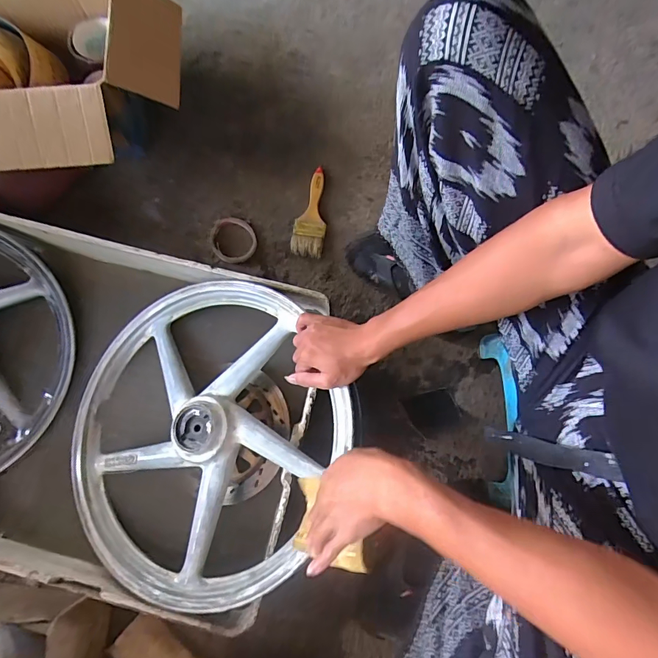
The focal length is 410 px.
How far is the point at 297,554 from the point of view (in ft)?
1.677

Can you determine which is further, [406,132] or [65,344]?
[65,344]

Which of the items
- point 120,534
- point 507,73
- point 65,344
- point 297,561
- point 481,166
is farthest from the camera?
point 65,344

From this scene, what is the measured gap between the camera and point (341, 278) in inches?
30.05

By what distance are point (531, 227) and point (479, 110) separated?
10.8 cm

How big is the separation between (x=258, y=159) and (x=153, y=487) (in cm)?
60.7

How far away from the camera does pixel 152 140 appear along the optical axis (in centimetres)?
73.3

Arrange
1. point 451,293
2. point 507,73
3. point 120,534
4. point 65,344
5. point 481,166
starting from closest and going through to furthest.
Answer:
point 507,73, point 481,166, point 451,293, point 120,534, point 65,344

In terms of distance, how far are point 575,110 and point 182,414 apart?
57.2 centimetres

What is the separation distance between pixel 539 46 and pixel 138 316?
616 mm

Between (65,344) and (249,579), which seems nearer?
(249,579)

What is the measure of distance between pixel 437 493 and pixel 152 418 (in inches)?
20.44

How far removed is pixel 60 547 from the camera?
2.063ft

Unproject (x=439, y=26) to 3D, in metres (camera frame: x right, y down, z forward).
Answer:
(0.088, -0.241, 0.327)

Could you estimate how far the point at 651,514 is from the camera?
34.9cm

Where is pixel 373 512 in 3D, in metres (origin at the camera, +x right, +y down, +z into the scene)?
(0.043, 0.178, 0.404)

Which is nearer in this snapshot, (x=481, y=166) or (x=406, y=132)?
(x=481, y=166)

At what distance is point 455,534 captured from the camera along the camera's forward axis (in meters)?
0.350

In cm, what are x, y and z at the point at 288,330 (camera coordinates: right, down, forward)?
(-5.9, 0.2, 61.0)

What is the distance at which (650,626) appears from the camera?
0.272 meters

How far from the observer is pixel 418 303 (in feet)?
1.477

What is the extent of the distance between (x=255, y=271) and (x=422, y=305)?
40.9cm

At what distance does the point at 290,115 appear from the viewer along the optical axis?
0.811m
